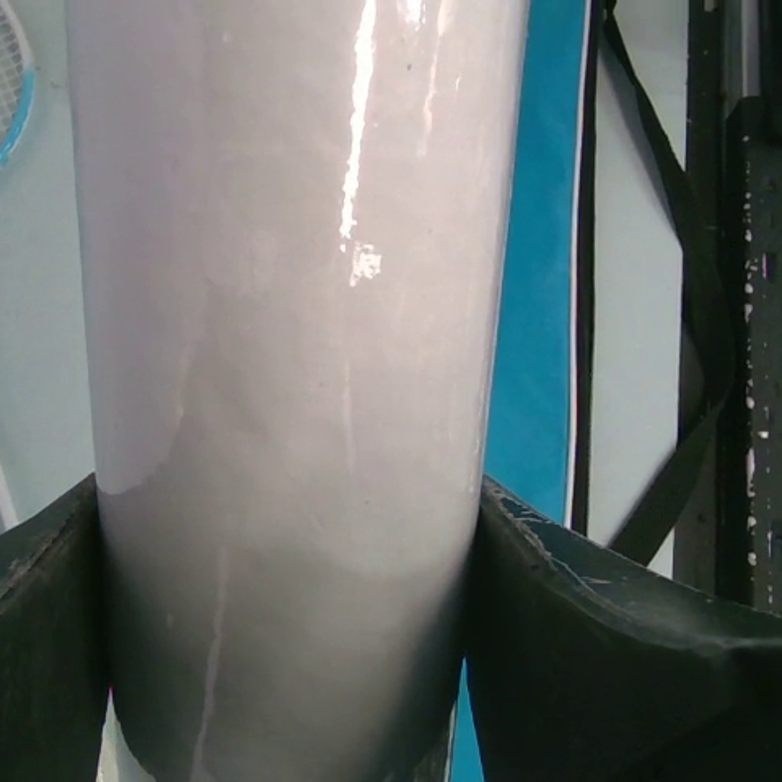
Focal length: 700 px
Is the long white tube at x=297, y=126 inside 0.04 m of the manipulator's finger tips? No.
